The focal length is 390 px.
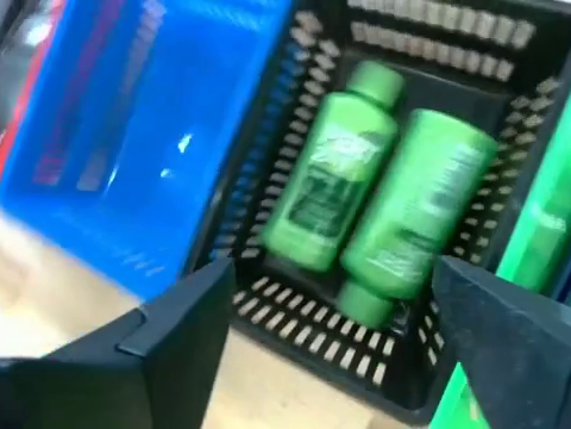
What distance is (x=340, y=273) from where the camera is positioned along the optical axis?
190mm

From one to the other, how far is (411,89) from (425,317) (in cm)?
10.8

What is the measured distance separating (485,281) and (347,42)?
145 mm

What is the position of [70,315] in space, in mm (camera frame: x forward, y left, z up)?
(259, 140, -66)

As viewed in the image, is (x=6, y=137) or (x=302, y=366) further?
(x=6, y=137)

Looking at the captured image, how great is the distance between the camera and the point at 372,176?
17.4cm

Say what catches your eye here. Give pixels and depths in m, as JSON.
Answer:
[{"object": "black tray", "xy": [450, 35], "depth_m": 0.154}]

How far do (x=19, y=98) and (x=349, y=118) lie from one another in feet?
0.553

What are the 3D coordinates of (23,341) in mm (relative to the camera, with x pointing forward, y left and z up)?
(273, 179, -87)

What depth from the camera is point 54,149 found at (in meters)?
0.216

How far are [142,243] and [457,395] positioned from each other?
0.158 metres

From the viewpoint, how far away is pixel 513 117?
0.514 ft

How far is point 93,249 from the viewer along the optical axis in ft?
0.604

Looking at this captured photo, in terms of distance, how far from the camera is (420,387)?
0.456 feet

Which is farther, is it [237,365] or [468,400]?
[237,365]

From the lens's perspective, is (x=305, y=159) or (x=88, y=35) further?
(x=88, y=35)

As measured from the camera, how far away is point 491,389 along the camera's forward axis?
8.5 centimetres

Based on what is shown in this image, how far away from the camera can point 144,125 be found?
0.793ft
